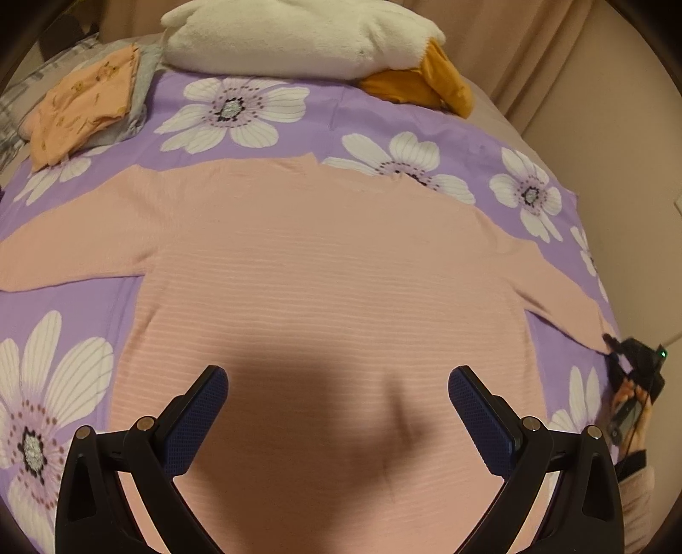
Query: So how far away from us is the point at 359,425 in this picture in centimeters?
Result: About 15.6 cm.
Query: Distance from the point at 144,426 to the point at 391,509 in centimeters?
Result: roughly 15.6 cm
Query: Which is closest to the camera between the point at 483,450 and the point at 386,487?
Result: Going with the point at 483,450.
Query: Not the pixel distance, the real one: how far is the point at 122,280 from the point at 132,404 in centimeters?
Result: ~12.7 cm
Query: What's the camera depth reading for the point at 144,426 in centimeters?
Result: Roughly 5.8 cm.
